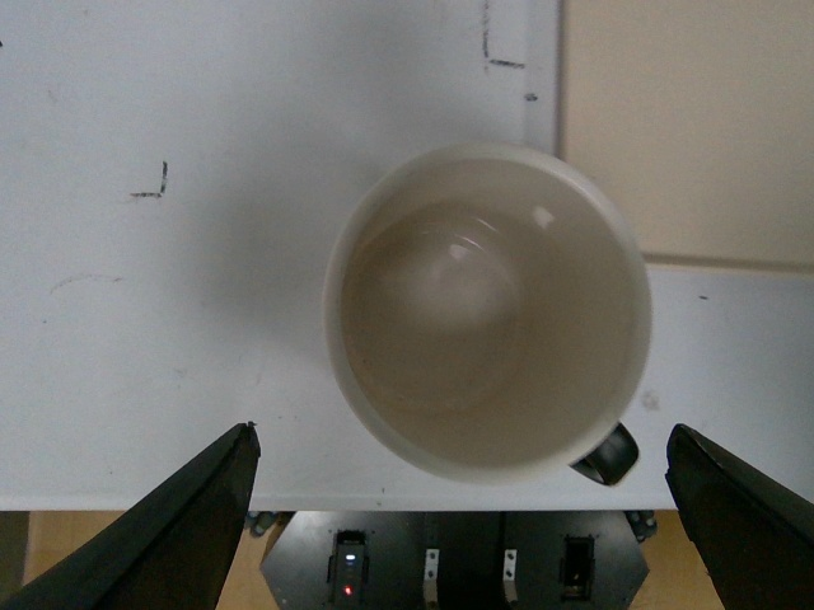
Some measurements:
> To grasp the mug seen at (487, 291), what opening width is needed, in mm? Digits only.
91
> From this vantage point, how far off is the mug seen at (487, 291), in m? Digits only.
0.222
